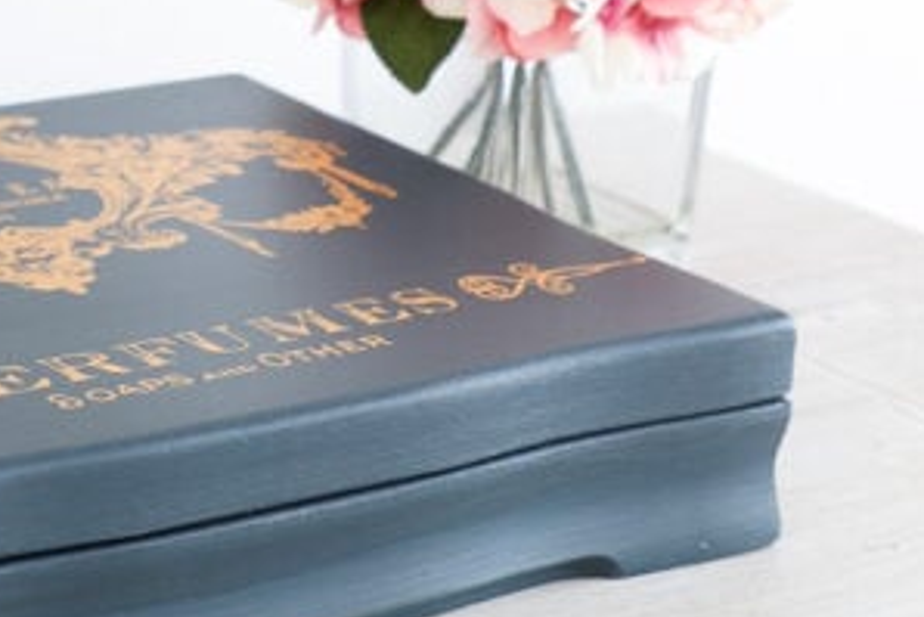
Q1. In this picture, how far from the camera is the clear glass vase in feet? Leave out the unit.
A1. 5

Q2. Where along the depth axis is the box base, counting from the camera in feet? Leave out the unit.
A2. 4

